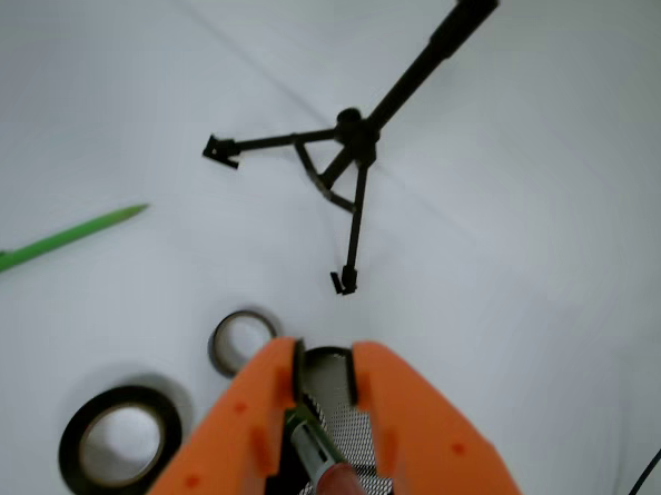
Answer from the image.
<question>is the point at (380, 42) more distant from the lens than the point at (494, 316)
Reply YES or NO.</question>
<answer>NO.</answer>
<question>Where along the depth axis is the point at (282, 243), counting from the camera? I need it in millimetres.</question>
<answer>350 mm.</answer>
<question>Quick one: depth of the point at (579, 294)? I need it in millimetres.</question>
<answer>487 mm.</answer>
<question>what is distance of the point at (173, 100) to the camera
I need it in millimetres.</question>
<answer>353 mm.</answer>
<question>Between the point at (422, 61) and the point at (610, 67), which is nearer the lens?</question>
<answer>The point at (422, 61).</answer>
